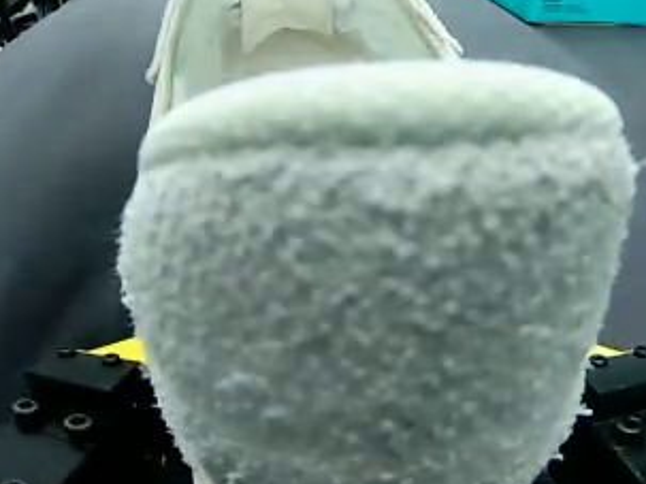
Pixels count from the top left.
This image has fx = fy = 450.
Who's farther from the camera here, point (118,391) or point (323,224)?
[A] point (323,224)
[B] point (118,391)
[B] point (118,391)

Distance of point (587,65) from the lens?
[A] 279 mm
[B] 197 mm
[A] 279 mm

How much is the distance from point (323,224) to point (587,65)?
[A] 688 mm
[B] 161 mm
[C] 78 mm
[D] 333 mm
[D] 333 mm

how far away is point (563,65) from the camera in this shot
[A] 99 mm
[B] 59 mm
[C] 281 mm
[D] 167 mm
[C] 281 mm

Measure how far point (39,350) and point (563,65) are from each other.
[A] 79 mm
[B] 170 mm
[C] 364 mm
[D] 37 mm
[C] 364 mm

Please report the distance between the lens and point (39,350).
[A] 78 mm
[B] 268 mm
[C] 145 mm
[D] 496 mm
[C] 145 mm

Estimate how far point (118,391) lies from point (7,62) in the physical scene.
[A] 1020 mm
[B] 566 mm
[B] 566 mm

